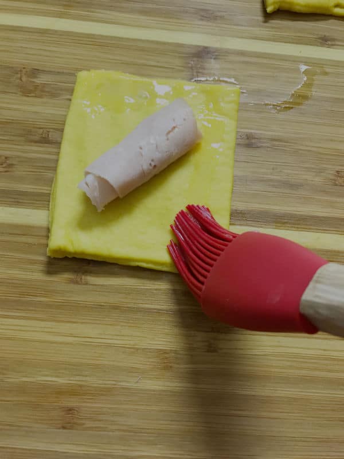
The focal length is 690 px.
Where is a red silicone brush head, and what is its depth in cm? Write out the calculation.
Location: (243, 273)
Edges: (172, 228), (316, 330)
Span in the image = sqrt((316 - 172)^2 + (330 - 228)^2) = 176 px
Actual span: about 7.7 cm
Depth = focal length * actual span / span in the image = 690 * 7.7 / 176 = 30.2 cm
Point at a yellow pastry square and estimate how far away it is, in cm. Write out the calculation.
Location: (156, 196)
Edges: (61, 256), (206, 84)
Span in the image = sqrt((206 - 61)^2 + (256 - 84)^2) = 225 px
Actual span: about 11.3 cm
Depth = focal length * actual span / span in the image = 690 * 11.3 / 225 = 34.7 cm
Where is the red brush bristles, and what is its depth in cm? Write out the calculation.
Location: (198, 245)
Edges: (195, 296), (201, 206)
Span in the image = sqrt((201 - 195)^2 + (296 - 206)^2) = 90 px
Actual span: about 4.3 cm
Depth = focal length * actual span / span in the image = 690 * 4.3 / 90 = 33.0 cm
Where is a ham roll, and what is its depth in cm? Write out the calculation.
Location: (141, 154)
Edges: (87, 195), (192, 113)
Span in the image = sqrt((192 - 87)^2 + (195 - 113)^2) = 133 px
Actual span: about 6.5 cm
Depth = focal length * actual span / span in the image = 690 * 6.5 / 133 = 33.7 cm
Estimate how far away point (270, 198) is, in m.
0.35
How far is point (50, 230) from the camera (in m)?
0.34
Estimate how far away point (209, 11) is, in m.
0.38
